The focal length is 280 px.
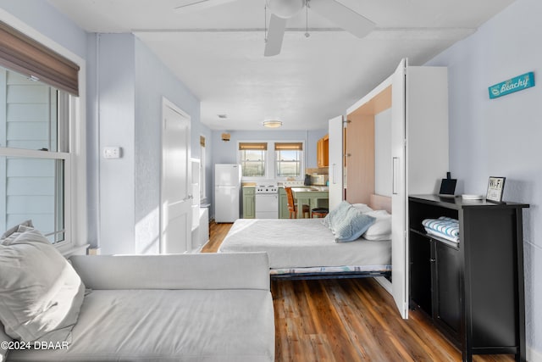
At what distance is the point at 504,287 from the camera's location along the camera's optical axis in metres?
1.83

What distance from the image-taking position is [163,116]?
2969mm

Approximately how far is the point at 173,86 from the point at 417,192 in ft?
9.52

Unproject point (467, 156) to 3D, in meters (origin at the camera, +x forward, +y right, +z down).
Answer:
(2.35, 1.67, -0.21)

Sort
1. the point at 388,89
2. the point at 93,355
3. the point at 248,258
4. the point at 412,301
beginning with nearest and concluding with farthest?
1. the point at 93,355
2. the point at 248,258
3. the point at 412,301
4. the point at 388,89

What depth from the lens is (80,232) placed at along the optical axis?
2.34m

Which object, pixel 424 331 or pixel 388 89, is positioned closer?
pixel 424 331

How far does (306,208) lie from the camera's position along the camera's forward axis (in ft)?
18.5

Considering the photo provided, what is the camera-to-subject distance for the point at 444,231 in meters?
2.00

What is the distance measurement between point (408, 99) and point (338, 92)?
1790 millimetres

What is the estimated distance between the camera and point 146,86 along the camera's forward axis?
2.62 meters

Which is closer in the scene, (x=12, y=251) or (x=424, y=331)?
(x=12, y=251)

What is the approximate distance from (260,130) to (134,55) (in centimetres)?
517

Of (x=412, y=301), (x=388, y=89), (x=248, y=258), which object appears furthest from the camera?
(x=388, y=89)

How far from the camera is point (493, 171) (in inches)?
83.3

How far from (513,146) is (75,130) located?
3.35 m

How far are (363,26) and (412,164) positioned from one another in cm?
132

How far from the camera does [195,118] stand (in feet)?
14.0

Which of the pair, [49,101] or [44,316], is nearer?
[44,316]

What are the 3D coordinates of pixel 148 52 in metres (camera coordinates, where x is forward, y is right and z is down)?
(2.67, -1.18, -1.24)

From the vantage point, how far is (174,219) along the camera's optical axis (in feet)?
10.9

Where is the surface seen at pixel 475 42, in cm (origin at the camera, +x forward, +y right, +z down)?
(229, 170, -115)

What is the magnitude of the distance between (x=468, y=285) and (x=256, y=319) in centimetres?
140
